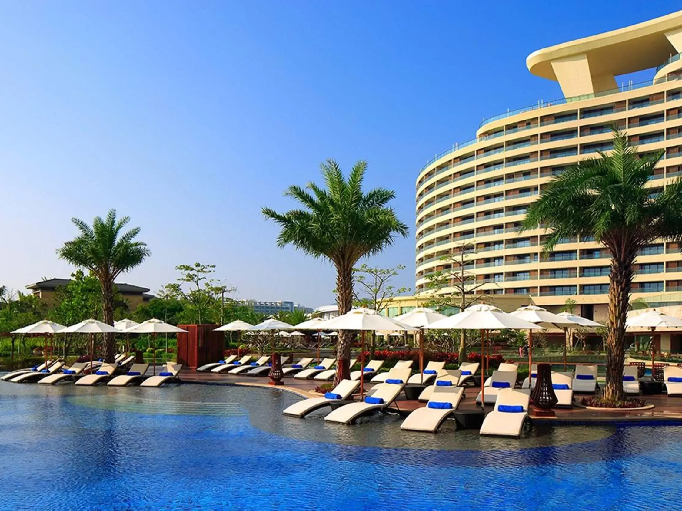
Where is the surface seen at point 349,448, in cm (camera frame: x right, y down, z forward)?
(14, 339, 1204)

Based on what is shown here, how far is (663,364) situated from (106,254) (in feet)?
83.2

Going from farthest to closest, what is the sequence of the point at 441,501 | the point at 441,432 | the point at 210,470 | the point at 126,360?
1. the point at 126,360
2. the point at 441,432
3. the point at 210,470
4. the point at 441,501

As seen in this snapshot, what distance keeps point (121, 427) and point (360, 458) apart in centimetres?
581

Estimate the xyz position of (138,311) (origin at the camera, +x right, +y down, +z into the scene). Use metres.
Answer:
(-22.06, 6.06, 75.13)

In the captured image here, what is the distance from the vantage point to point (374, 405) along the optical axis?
15.2m

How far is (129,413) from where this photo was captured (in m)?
16.6

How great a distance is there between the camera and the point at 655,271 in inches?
2658

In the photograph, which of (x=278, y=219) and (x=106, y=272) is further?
(x=106, y=272)

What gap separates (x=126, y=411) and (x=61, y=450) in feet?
16.3

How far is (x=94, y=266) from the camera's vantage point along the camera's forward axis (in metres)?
32.4

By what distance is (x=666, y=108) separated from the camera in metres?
68.1

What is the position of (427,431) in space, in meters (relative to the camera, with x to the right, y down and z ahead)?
(1.69, 3.47, 13.47)

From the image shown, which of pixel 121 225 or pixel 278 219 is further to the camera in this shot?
pixel 121 225

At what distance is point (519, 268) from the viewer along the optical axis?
247 feet

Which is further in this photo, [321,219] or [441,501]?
[321,219]

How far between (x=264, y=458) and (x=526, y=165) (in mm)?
69744

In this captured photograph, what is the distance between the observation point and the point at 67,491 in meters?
9.15

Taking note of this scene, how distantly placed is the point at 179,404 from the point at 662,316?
16.5m

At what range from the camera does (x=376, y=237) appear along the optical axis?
848 inches

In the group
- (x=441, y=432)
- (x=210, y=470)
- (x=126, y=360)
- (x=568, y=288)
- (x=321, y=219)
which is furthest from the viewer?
(x=568, y=288)

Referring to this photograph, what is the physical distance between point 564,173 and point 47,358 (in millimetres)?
25634

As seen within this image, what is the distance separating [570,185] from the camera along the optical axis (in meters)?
17.3
